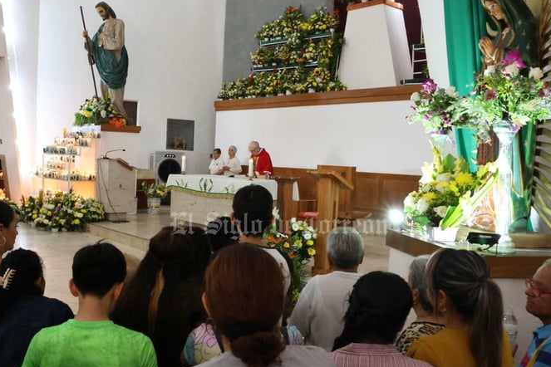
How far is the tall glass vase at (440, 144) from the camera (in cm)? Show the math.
Opposite edges: (443, 132), (443, 155)
Real span ≈ 18.4 cm
Apparent span = 155 - 132 = 23 px
Focal length ≈ 560 px
Depth = focal length · real span / apparent span = 560 · 18.4 / 23 = 448.0 cm
